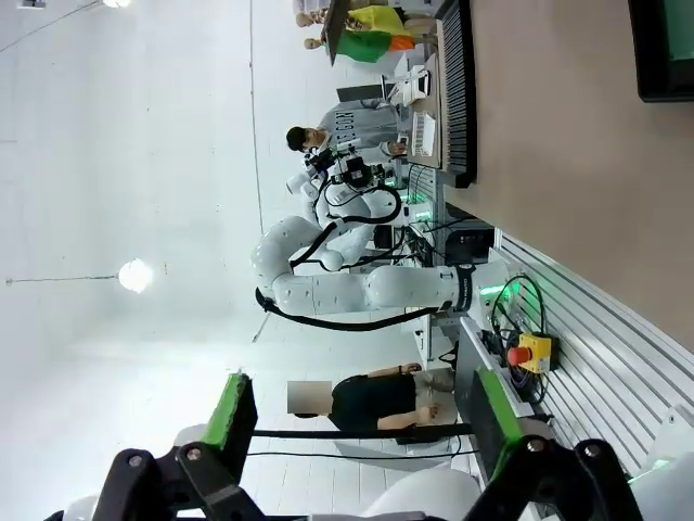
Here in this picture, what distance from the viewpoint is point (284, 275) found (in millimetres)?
1078

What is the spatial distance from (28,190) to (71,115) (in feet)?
4.163

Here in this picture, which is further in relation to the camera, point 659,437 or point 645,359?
point 645,359

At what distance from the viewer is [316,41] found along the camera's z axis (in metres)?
4.715

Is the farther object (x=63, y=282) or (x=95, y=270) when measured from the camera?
(x=95, y=270)

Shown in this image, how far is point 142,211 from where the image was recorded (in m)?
5.149

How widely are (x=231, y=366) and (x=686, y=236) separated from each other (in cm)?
466.3

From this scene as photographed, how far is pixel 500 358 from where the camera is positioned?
1.057 m

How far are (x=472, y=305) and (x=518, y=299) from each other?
0.132 meters

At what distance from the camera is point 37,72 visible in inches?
155.94

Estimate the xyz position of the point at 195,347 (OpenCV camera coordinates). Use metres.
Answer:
(-2.024, 1.031, 4.826)

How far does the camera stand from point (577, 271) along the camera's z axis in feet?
1.426

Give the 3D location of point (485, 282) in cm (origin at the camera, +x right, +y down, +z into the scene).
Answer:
(36.5, 3.5, 100.3)

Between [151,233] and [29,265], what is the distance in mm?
1967

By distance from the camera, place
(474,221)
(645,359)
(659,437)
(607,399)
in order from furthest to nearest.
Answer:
1. (474,221)
2. (607,399)
3. (645,359)
4. (659,437)

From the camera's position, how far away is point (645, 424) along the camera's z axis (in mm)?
432

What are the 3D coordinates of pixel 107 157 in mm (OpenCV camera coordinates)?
(-3517, -1631, 4785)

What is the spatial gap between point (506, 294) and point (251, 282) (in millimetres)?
5217

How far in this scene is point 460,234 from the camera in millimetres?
2344

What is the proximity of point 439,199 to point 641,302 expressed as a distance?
1.814 meters

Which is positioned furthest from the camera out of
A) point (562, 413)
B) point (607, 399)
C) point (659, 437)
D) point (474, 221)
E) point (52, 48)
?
point (52, 48)

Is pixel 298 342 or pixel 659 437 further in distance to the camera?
pixel 298 342

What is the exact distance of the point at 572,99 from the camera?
402mm
